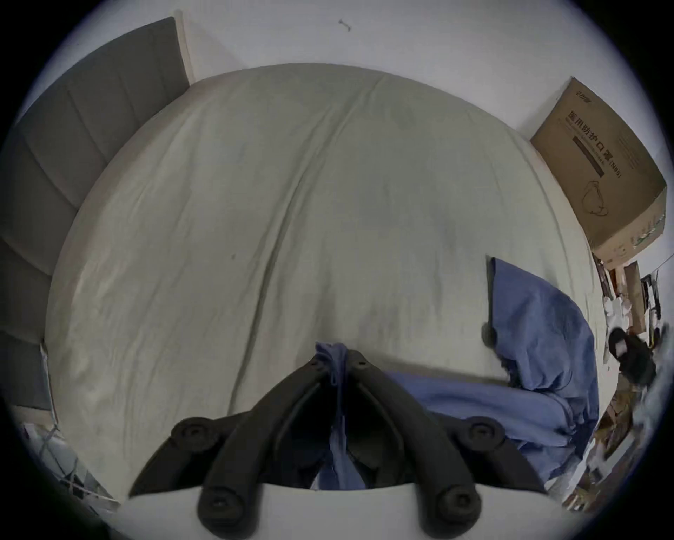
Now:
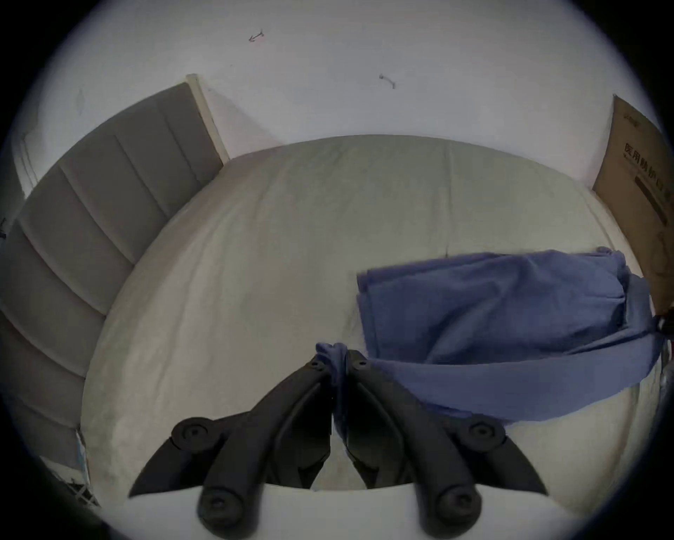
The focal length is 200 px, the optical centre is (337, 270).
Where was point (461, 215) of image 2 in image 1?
[378, 102]
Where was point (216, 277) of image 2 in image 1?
[195, 130]
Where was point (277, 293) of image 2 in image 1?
[243, 126]
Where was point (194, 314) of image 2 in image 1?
[175, 150]
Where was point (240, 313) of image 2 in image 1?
[214, 138]
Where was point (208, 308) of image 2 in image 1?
[188, 144]
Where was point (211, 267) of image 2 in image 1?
[190, 128]
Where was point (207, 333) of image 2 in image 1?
[186, 153]
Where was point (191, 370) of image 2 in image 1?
[169, 176]
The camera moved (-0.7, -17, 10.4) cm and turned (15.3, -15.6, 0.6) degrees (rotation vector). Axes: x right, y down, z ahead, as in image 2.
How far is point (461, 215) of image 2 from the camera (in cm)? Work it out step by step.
Same point in image 1: (378, 102)
Lens distortion: too large to triangulate
Depth: about 24.0 cm
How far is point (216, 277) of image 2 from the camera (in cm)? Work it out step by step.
Same point in image 1: (195, 130)
Lens distortion: too large to triangulate
Depth: about 23.3 cm
